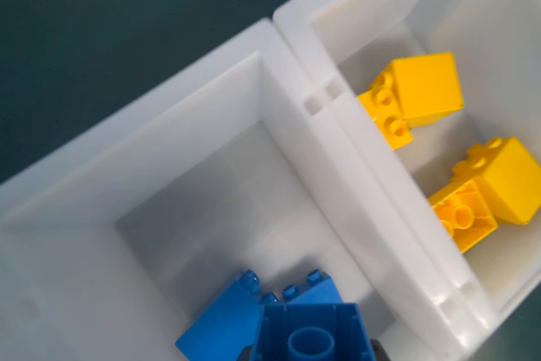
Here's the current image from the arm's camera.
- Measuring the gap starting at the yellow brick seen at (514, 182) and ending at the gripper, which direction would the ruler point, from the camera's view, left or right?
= left
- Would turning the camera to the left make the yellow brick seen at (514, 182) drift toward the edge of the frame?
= yes
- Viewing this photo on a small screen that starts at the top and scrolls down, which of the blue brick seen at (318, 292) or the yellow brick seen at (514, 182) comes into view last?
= the blue brick
